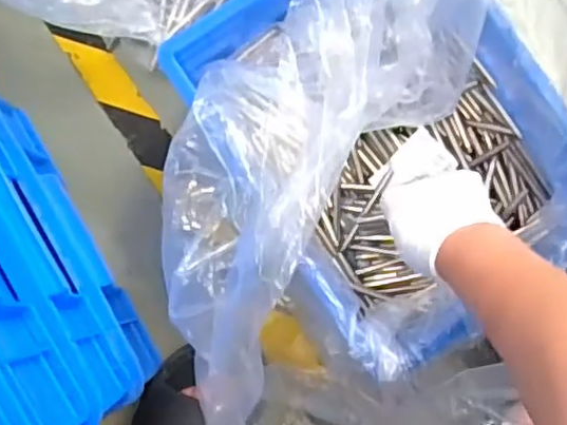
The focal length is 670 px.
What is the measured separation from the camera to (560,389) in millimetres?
338

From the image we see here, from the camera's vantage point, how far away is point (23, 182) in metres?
0.582

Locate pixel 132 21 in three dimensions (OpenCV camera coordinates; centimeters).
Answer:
(-13.4, -17.3, 64.6)

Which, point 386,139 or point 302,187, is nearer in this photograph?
point 302,187

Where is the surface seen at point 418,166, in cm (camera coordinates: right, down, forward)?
(13.2, -4.3, 64.0)

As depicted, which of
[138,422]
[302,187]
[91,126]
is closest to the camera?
[302,187]

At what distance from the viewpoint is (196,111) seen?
0.537 meters

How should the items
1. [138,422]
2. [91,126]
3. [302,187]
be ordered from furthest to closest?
[91,126]
[138,422]
[302,187]

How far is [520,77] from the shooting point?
554 mm

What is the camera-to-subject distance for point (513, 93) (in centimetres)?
58.8

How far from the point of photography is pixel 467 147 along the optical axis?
0.639 metres

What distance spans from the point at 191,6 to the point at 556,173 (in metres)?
0.383

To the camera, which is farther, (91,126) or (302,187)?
(91,126)

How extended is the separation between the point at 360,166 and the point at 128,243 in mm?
239

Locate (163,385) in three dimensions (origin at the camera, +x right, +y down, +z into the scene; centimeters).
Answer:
(-10.7, 15.9, 61.8)

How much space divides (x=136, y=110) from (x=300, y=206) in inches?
14.48

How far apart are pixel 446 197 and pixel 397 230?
54 millimetres

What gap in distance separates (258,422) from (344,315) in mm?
141

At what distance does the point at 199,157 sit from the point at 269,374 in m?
0.240

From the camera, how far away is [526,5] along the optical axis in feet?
1.750

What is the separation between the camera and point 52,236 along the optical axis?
578mm

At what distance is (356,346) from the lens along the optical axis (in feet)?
1.767
